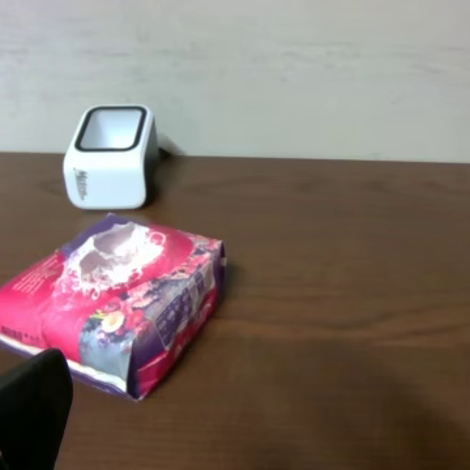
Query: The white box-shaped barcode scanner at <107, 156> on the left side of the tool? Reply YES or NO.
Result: YES
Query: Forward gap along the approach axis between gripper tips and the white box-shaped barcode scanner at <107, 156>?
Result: The forward distance from the fingertips along the approach axis to the white box-shaped barcode scanner at <107, 156> is 370 mm.
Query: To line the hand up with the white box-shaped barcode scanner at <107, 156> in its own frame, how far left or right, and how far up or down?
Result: In the gripper frame, pointing the fingers straight at the white box-shaped barcode scanner at <107, 156> calls for a shift of 183 mm left and 41 mm down.
